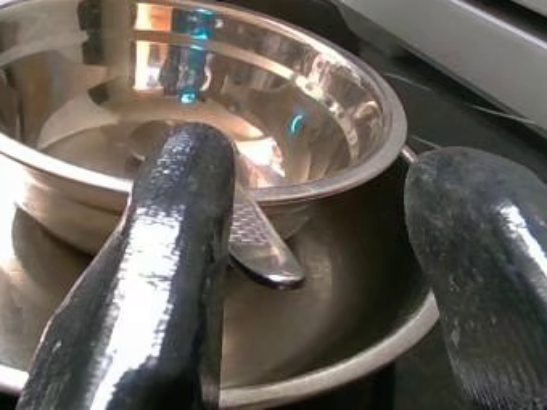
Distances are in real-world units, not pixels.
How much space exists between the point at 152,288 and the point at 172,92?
18.5 cm

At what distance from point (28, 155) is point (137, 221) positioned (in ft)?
0.303

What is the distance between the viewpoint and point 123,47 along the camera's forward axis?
0.758 ft

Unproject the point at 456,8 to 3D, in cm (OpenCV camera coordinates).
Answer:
(13.3, -14.3, 46.4)

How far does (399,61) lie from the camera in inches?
17.02

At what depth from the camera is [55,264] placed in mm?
189

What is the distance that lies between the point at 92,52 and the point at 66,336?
185mm

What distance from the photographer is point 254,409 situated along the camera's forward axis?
120mm

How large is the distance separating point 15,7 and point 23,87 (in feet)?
0.089

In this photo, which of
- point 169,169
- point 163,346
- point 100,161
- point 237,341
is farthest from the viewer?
point 100,161

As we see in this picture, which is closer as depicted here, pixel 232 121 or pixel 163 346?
pixel 163 346

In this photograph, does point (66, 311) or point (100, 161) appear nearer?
point (66, 311)

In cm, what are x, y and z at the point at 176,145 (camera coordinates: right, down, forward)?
(-1.4, -0.9, 9.1)

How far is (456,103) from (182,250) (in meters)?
0.352

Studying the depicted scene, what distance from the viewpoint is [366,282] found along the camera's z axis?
199mm

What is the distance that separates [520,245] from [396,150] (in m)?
0.112

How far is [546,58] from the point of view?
40.9cm

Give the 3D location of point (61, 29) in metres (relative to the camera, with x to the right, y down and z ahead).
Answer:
(-0.075, -0.062, 0.217)

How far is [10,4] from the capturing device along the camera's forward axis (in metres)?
0.204

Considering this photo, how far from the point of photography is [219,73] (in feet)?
0.786

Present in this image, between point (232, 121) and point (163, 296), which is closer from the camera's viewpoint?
point (163, 296)

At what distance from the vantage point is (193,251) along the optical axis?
67mm

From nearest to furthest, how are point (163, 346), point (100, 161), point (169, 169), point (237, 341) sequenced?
1. point (163, 346)
2. point (169, 169)
3. point (237, 341)
4. point (100, 161)
